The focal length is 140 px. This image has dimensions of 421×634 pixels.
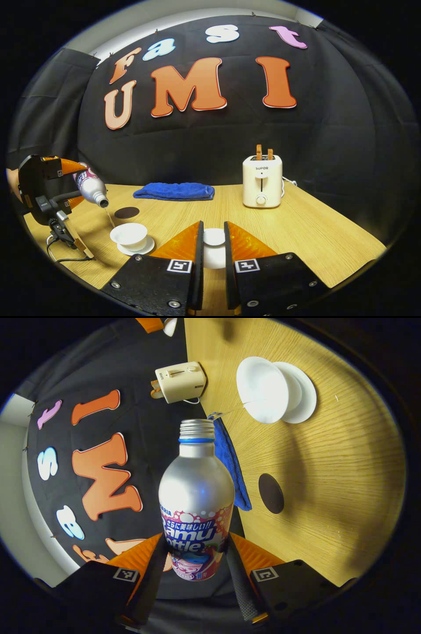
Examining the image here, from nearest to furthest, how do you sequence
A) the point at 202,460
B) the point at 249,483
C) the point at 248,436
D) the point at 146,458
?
the point at 202,460 < the point at 248,436 < the point at 249,483 < the point at 146,458

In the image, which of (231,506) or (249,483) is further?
(249,483)

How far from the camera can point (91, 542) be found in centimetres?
44.5

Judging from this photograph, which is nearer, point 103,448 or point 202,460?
point 202,460

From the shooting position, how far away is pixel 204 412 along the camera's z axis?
552mm

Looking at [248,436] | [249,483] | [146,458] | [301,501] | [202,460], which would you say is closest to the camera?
[202,460]

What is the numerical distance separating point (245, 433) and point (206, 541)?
0.926 feet

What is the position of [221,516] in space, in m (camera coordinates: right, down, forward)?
(0.008, 0.032, 0.094)

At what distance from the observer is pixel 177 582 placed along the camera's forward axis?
0.487 m

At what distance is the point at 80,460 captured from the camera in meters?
0.416

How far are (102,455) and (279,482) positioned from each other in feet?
1.983

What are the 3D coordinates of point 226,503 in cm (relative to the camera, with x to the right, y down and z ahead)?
(1.2, 2.1, 9.5)

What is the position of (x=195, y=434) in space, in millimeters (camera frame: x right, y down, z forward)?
(-9, -31, 88)

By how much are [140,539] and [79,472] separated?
1.433ft

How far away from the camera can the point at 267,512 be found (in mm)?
328

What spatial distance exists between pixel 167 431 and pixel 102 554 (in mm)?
767

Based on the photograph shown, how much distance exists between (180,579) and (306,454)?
738 mm

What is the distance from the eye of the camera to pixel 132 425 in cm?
47.1

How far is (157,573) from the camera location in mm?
75

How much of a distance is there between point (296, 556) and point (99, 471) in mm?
718

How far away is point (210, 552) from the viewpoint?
100mm

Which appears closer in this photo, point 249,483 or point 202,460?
point 202,460

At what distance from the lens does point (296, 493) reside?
0.669 ft
